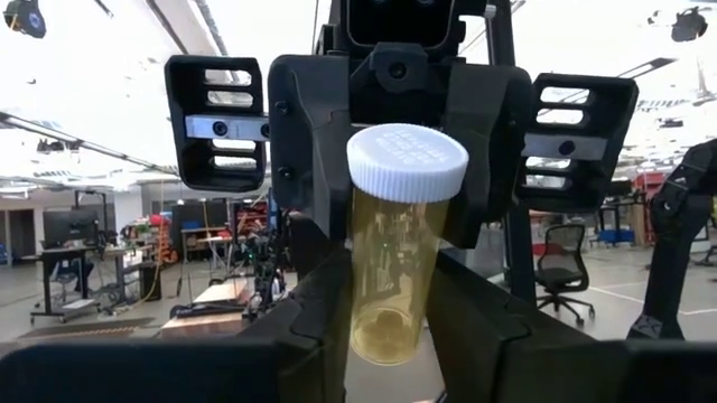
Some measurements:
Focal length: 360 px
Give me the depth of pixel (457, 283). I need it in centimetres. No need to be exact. 8 centimetres
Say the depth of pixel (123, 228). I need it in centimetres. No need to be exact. 544 centimetres
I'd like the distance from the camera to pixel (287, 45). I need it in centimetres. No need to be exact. 407 centimetres
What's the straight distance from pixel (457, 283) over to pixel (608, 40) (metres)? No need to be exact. 4.85 metres
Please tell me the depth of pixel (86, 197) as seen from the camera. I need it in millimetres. 5383 millimetres
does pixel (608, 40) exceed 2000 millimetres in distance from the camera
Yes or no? yes
